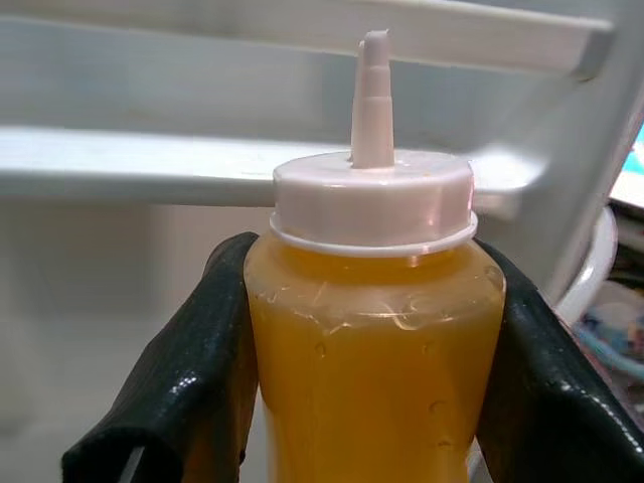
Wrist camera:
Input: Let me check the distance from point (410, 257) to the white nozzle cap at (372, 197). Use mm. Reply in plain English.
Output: That's roughly 11 millimetres.
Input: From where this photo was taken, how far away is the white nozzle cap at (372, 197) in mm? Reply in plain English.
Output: I'd say 57 millimetres.
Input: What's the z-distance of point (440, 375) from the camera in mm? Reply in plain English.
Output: 61 millimetres from the camera.
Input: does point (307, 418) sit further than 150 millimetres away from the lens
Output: nope
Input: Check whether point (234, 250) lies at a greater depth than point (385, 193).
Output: yep
